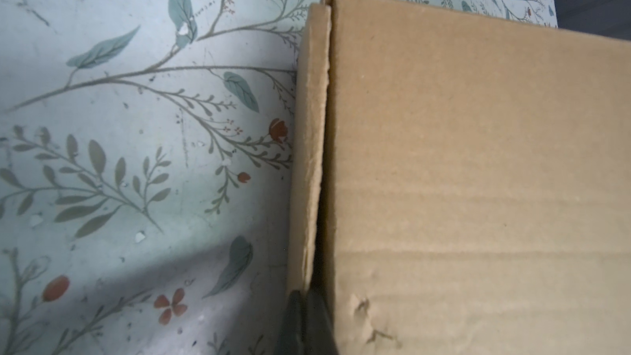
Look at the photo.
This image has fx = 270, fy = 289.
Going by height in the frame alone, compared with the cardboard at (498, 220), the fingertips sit lower.
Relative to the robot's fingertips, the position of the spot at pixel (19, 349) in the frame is lower.
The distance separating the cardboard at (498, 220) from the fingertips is 0.088m.
